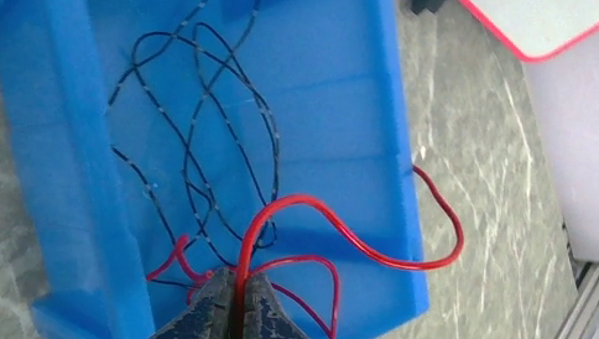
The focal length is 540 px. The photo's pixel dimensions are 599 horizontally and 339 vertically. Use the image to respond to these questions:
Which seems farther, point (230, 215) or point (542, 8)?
point (542, 8)

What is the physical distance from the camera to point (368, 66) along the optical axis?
0.247 metres

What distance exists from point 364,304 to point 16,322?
170 mm

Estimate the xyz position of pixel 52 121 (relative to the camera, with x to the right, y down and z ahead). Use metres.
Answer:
(-0.086, -0.017, 0.182)

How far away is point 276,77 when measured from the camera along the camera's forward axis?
0.943 feet

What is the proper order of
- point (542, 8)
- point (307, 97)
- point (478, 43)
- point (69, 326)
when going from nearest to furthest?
1. point (69, 326)
2. point (307, 97)
3. point (542, 8)
4. point (478, 43)

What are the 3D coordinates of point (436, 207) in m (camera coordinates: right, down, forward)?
(0.116, 0.033, 0.464)

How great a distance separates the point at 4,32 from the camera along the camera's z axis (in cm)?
20.5

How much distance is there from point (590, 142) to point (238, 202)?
0.489 metres

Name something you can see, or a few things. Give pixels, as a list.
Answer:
- red cable (305,201)

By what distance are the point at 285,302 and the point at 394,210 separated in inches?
4.10

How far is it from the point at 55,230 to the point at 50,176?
29mm

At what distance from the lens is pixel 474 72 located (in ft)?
1.662

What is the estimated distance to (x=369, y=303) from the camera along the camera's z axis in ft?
0.894

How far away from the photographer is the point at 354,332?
0.284 meters

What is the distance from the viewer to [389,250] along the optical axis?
0.844 feet

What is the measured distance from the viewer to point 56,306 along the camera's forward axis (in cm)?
22.2
